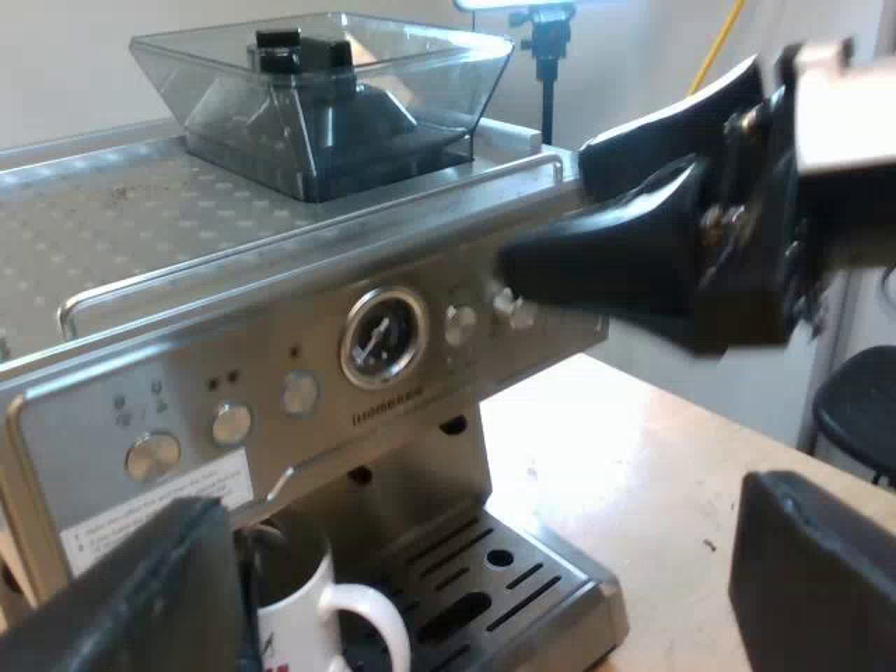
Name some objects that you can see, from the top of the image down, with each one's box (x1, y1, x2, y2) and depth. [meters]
- silver espresso machine: [0, 14, 627, 672]; 0.315 m
- black stool: [813, 346, 896, 486]; 1.145 m
- white mug: [253, 519, 410, 672]; 0.410 m

